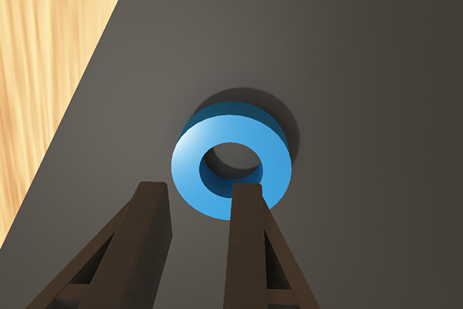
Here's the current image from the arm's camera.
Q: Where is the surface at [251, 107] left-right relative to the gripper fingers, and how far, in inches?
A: right 0.4 inches
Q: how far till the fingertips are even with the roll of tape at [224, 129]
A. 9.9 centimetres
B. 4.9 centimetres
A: A.
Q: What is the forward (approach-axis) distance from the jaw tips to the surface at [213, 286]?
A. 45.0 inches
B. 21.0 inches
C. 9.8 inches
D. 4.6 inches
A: D.
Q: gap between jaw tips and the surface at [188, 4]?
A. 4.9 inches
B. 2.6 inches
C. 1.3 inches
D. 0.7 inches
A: A.
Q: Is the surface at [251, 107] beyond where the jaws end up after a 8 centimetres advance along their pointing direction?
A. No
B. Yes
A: B.
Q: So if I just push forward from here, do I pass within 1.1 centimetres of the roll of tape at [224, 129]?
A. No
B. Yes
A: A.
